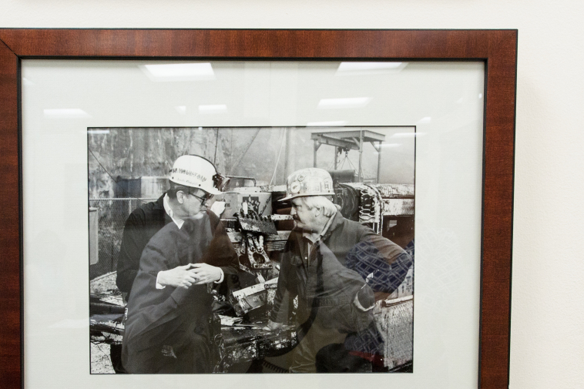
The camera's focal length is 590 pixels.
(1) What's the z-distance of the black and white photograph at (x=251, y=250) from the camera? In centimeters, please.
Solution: The black and white photograph at (x=251, y=250) is at a depth of 57.0 centimeters.
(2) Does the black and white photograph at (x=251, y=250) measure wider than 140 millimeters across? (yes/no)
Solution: yes
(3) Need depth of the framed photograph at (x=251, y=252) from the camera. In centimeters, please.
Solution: The framed photograph at (x=251, y=252) sits 57.0 centimeters from the camera.
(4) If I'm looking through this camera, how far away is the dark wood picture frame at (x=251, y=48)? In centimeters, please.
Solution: The dark wood picture frame at (x=251, y=48) has a depth from the camera of 57.0 centimeters.
